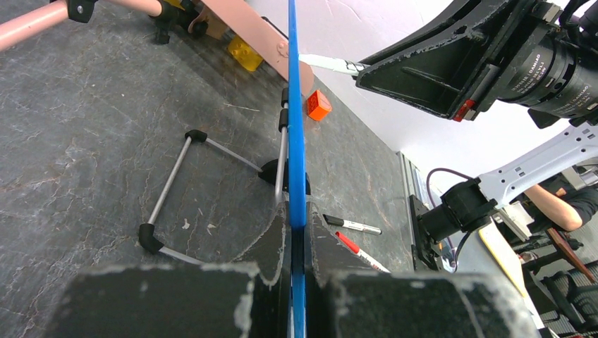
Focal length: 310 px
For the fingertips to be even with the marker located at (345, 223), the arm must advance 5.6 inches.
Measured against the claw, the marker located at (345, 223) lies right.
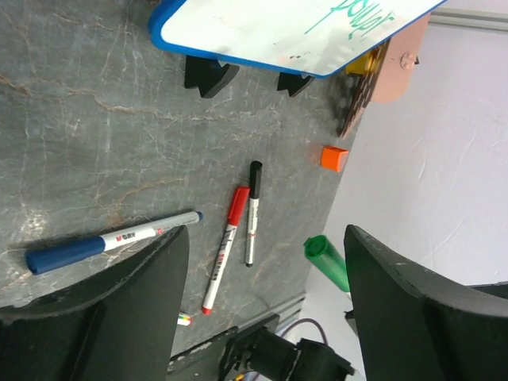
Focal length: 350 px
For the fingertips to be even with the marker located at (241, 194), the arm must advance 5.6 inches.
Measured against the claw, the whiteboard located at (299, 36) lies right.
